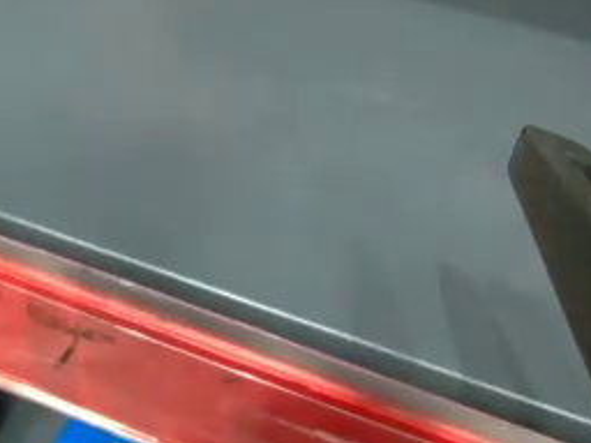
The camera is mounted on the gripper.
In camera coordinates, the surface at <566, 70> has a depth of 24.7 cm.
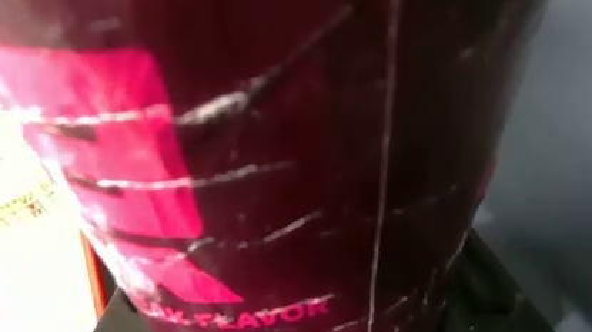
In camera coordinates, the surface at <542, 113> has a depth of 20.8 cm.
